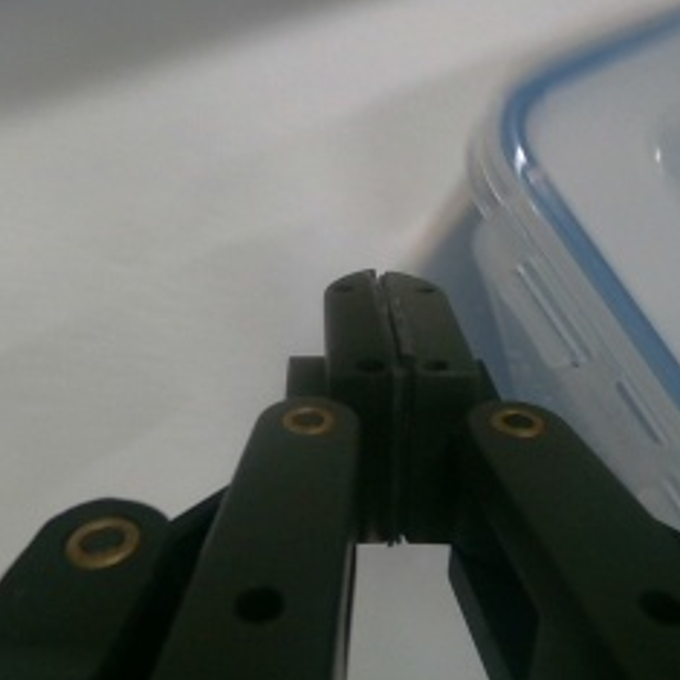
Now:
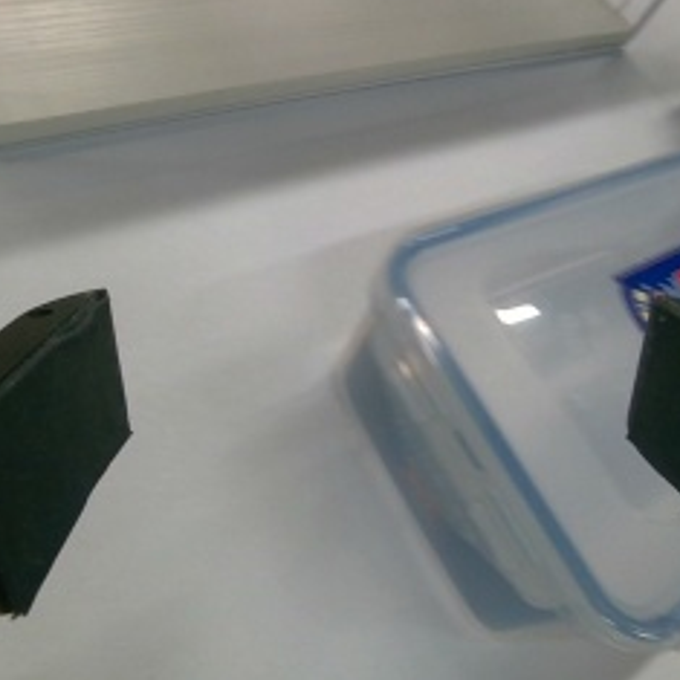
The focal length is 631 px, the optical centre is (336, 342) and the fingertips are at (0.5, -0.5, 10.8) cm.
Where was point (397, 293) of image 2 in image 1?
[514, 159]
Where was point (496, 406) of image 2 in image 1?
[673, 330]
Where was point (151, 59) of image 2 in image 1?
out of view
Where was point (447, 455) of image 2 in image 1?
[602, 419]
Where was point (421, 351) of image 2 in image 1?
[554, 258]
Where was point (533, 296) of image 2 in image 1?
out of view
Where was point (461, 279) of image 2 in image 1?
[613, 129]
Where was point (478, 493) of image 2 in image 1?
[652, 473]
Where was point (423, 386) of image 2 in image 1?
[561, 310]
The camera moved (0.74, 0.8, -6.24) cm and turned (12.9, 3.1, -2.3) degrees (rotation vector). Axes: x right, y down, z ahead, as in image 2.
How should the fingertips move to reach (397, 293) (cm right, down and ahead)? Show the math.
Match in image 1: (514, 159)
Lens distortion: small
With the camera's turn undone = (514, 159) rotated by (-12.9, -3.1, 2.3) degrees = (476, 313)
Shift in x = 476 - 397 = 79 px
Pixels from centre = 476 - 336 = 140 px
Depth = (focal length * move right - pixels from centre * move ahead) / shift = (631 * 0.74 - 140 * (-6.24)) / 79 = (466.94 - (-873.6)) / 79 = 1340.54 / 79 = 17.0 cm
Right of the camera = (x - centre x) * depth / focal length = (397 - 336) * 17.0 / 631 = 1.6 cm
Down from the camera = (y - centre y) * depth / focal length = (293 - 342) * 17.0 / 631 = -1.3 cm
From the fingertips = (right, down, depth) - fingertips = (1.6, -1.3, 17.0) - (0.5, -0.5, 10.8) = (1.1, -0.8, 6.2) cm
If I closed now, would that point be between the fingertips? no
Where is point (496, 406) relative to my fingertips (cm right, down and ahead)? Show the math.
Match in image 1: (673, 330)
Lens distortion: small
With the camera's turn undone = (673, 330) rotated by (-12.9, -3.1, 2.3) degrees = (635, 485)
Shift in x = 635 - 496 = 139 px
Pixels from centre = 635 - 336 = 299 px
Depth = (focal length * move right - pixels from centre * move ahead) / shift = (631 * 0.74 - 299 * (-6.24)) / 139 = (466.94 - (-1865.76)) / 139 = 2332.7 / 139 = 16.8 cm
Right of the camera = (x - centre x) * depth / focal length = (496 - 336) * 16.8 / 631 = 4.3 cm
Down from the camera = (y - centre y) * depth / focal length = (406 - 342) * 16.8 / 631 = 1.7 cm
From the fingertips = (right, down, depth) - fingertips = (4.3, 1.7, 16.8) - (0.5, -0.5, 10.8) = (3.8, 2.2, 6.0) cm
If I closed now, would that point be between the fingertips? no
